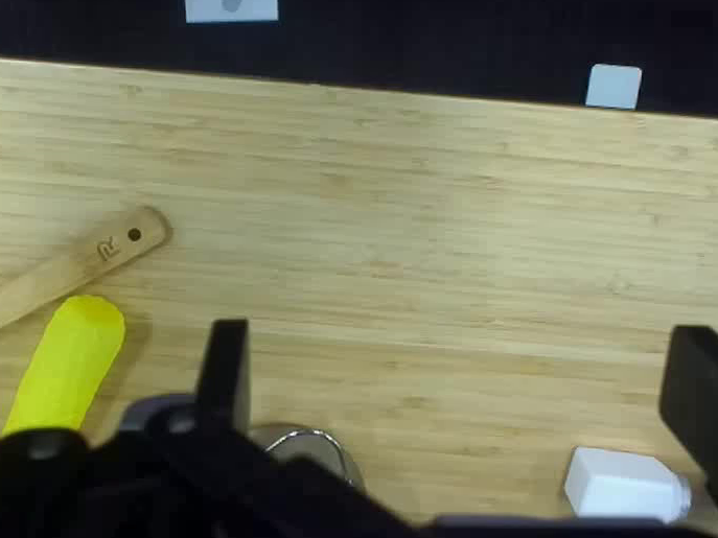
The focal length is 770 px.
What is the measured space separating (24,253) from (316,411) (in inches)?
8.06

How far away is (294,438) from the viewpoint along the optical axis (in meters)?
0.477

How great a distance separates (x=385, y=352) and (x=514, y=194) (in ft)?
0.411

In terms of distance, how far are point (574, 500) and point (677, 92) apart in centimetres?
106.5

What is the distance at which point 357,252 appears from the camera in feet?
1.505

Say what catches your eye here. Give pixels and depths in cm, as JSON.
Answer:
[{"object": "table", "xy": [383, 212], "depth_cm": 45.1}]

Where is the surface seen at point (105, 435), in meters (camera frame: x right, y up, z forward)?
(-0.166, -0.108, 0.494)

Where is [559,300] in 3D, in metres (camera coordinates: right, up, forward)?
(0.122, -0.019, 0.476)

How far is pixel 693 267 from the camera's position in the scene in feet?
1.553

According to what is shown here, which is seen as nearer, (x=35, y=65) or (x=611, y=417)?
(x=35, y=65)

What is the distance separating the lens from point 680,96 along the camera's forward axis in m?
1.372

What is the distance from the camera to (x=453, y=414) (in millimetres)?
500

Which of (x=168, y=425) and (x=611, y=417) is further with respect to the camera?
(x=611, y=417)

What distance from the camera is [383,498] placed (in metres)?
0.519

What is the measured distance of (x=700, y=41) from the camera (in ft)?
4.398

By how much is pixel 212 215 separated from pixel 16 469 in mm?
354

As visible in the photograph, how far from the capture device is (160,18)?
1.307m

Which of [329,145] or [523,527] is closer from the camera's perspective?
[523,527]
